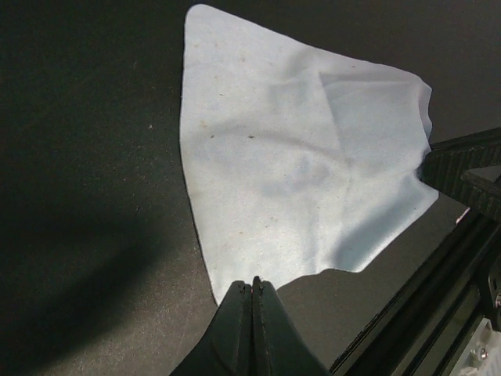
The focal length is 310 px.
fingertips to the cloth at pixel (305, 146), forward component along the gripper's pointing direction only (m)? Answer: About 0.078 meters
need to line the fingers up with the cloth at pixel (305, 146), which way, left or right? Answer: Right
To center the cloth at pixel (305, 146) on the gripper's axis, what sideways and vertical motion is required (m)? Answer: Right: 0.026 meters / up: 0.024 meters
